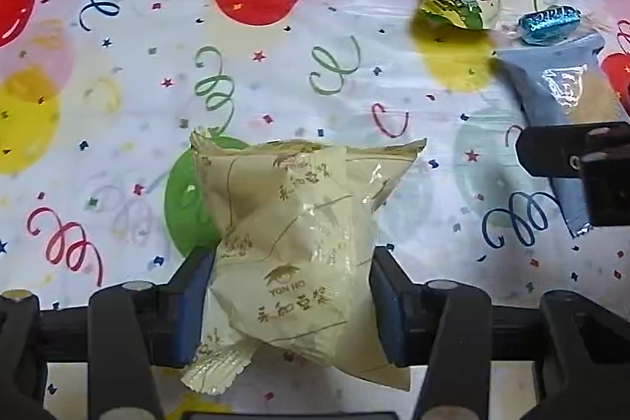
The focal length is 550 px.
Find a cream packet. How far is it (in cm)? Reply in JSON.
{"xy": [303, 242], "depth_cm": 12.9}
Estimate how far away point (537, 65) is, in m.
0.22
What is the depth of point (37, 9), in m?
0.23
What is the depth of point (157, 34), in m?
0.23
